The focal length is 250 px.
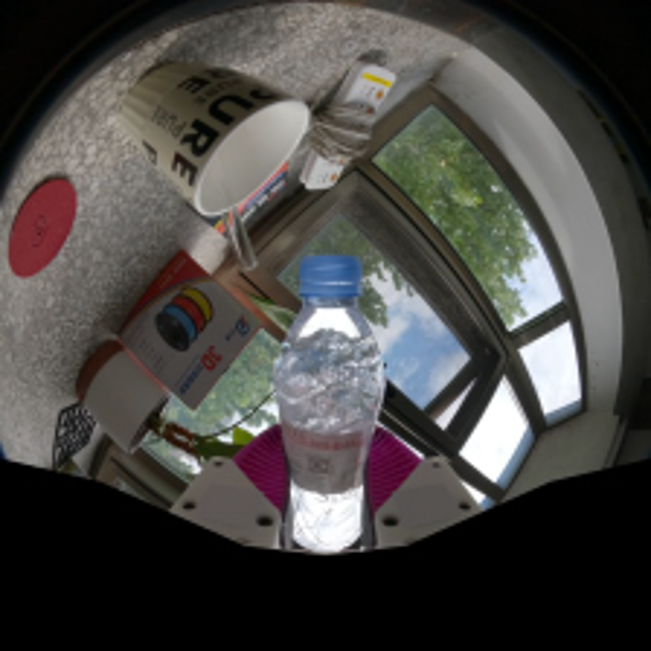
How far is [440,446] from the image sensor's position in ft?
2.740

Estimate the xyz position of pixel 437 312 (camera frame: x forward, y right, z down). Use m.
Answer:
(0.926, 0.435, -0.048)

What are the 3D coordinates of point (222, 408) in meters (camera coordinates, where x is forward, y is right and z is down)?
(0.732, -0.329, 0.266)

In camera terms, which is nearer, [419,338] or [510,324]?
[419,338]

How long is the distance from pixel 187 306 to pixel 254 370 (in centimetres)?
41.1

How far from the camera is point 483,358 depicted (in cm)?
100.9

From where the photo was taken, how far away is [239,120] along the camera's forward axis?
7.9cm

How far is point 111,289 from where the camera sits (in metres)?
0.254

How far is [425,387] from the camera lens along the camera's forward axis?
91.2 cm

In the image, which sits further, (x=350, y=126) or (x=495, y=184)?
(x=495, y=184)

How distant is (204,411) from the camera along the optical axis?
2.343 ft

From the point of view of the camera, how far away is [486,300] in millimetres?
973

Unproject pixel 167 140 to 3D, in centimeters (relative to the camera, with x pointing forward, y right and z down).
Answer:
(8.2, -8.1, -9.4)

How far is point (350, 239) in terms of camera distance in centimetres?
83.2

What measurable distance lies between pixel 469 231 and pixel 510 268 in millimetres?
250

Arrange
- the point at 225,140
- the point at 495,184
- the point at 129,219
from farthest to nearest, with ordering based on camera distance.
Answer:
the point at 495,184 > the point at 129,219 > the point at 225,140

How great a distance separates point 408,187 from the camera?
85.2cm

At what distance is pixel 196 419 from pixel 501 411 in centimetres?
148.2

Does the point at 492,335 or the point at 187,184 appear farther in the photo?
the point at 492,335

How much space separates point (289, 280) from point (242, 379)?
1.122 ft

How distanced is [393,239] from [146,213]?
81.7cm

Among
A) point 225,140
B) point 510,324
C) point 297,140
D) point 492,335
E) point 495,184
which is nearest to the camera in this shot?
point 225,140

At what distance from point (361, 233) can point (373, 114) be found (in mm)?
521
